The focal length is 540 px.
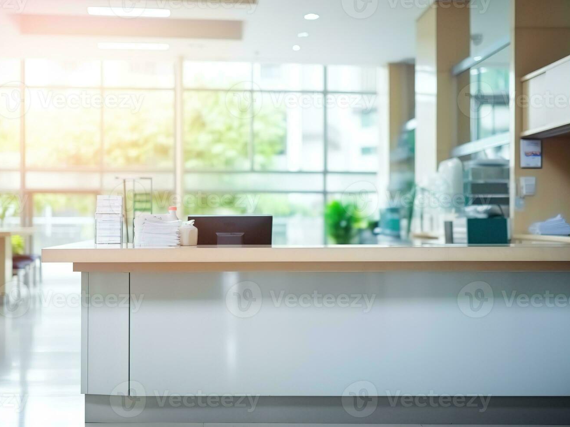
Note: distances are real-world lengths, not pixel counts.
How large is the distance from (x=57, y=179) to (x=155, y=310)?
313 inches

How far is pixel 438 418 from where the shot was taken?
313cm

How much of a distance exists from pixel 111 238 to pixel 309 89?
7702mm

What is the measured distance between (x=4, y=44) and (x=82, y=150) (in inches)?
88.0

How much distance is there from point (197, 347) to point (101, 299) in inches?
23.9

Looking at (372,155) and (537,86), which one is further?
(372,155)

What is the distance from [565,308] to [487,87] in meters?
3.85

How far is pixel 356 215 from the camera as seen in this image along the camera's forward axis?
34.1 ft

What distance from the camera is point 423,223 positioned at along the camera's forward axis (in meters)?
7.58

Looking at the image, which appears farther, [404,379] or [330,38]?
[330,38]

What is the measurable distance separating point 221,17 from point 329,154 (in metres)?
3.66

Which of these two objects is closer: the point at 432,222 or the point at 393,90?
the point at 432,222

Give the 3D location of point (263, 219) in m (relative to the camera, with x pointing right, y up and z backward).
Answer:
(-0.13, -0.04, -3.36)

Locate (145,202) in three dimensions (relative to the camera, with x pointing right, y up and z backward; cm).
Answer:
(-249, 19, -963)

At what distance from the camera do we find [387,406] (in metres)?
3.14

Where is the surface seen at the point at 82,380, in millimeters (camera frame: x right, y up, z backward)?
(-1143, -940, -3038)

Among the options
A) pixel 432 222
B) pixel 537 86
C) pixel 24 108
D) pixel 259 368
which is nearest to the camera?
pixel 259 368

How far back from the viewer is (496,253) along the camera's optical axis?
296 cm

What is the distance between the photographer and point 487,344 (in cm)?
310

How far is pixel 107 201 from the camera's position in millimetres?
3388

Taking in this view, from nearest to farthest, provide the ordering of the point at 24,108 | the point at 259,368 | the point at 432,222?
the point at 259,368 → the point at 432,222 → the point at 24,108

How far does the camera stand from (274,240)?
1027cm

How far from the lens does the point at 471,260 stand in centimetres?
300
